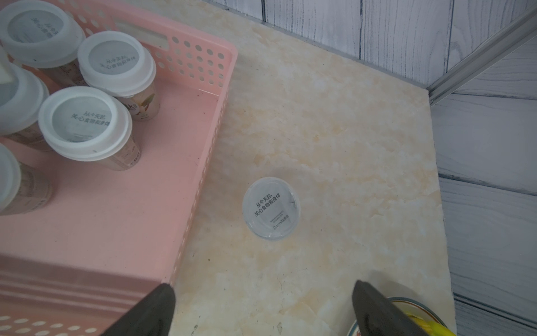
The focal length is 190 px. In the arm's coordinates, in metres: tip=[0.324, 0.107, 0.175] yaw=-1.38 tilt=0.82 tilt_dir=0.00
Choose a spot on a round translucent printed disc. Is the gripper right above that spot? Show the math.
Round translucent printed disc: at (271, 213)
Spot straight below the gripper: (240, 261)
Error right in the picture ≈ 0.028 m
Error up in the picture ≈ 0.052 m
Picture right, in the arm's axes = (cos(yaw), sin(yaw)) = (cos(-1.38), sin(-1.38)) = (0.190, -0.982)
Picture up, in the arm's axes = (-sin(yaw), cos(yaw)) = (0.982, 0.190)
Move = error right · picture right + error up · picture up = 0.028 · (0.190, -0.982) + 0.052 · (0.982, 0.190) = (0.056, -0.018) m
Target = tip + move = (0.324, 0.107) + (0.056, -0.018) = (0.380, 0.089) m
Length of the move = √(0.056² + (-0.018)²) = 0.059 m
Lined up (within 0.02 m)? 0.059 ≥ 0.02, so no
